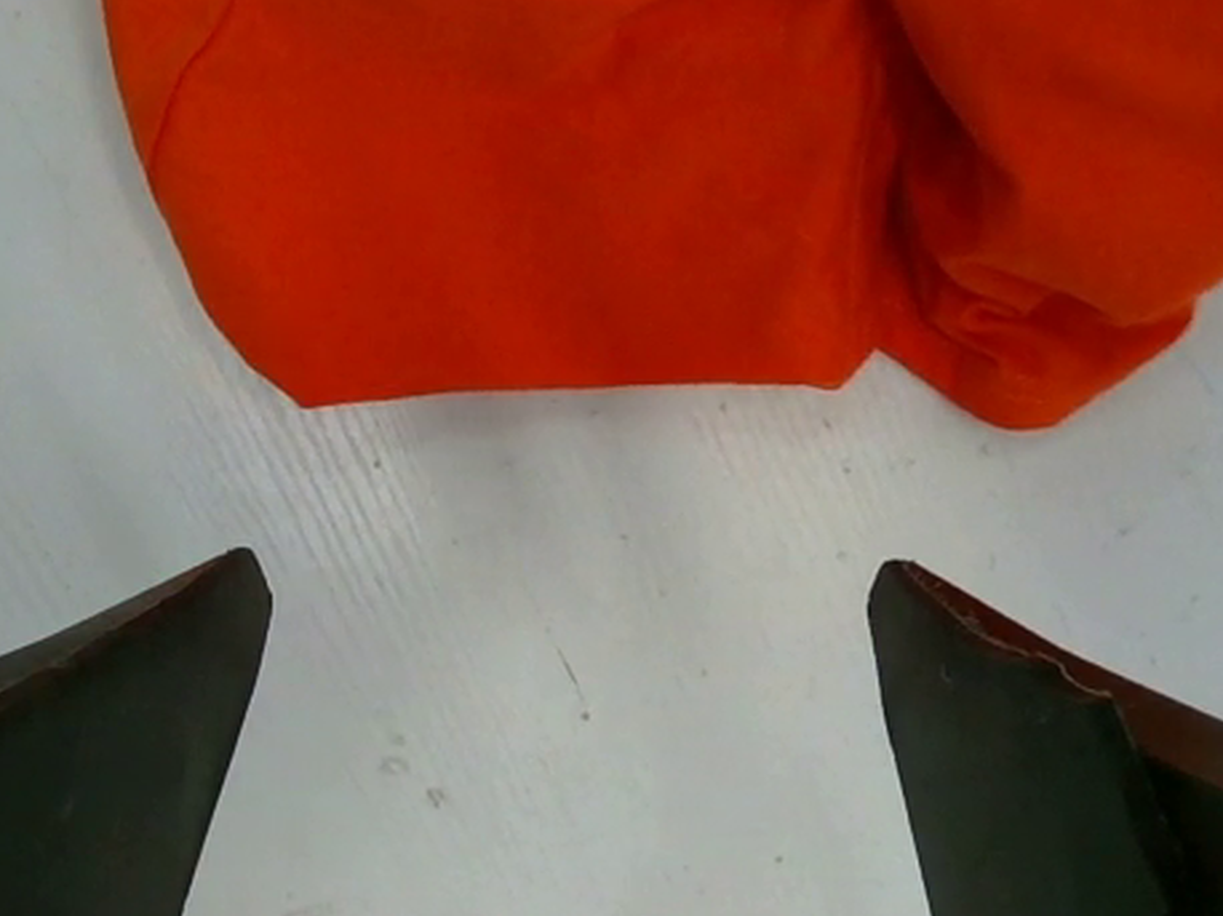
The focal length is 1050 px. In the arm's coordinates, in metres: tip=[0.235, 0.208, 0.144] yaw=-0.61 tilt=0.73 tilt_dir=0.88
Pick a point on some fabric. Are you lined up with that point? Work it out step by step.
Fabric: pixel (511, 94)
Spot straight below the gripper: (550, 450)
Error right in the picture ≈ -0.009 m
Error up in the picture ≈ 0.084 m
Picture right, in the arm's axes = (cos(yaw), sin(yaw)) = (cos(-0.61), sin(-0.61)) = (0.820, -0.573)
Picture up, in the arm's axes = (-sin(yaw), cos(yaw)) = (0.573, 0.820)
Move = error right * picture right + error up * picture up = -0.009 * (0.820, -0.573) + 0.084 * (0.573, 0.820) = (0.041, 0.074) m
New position = tip + move = (0.235, 0.208) + (0.041, 0.074) = (0.276, 0.282) m
Length of the move = sqrt(0.041^2 + 0.074^2) = 0.085 m
Lined up (within 0.02 m)? 0.085 >= 0.02, so no
